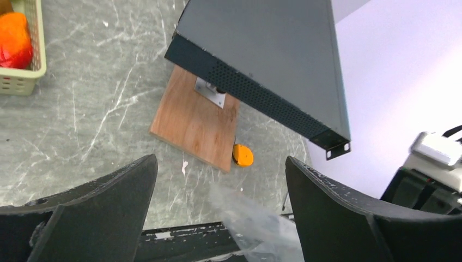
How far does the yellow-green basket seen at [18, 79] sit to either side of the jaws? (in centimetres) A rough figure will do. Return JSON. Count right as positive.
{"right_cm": -29}

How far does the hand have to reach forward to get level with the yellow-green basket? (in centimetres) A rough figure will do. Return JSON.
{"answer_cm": 17}

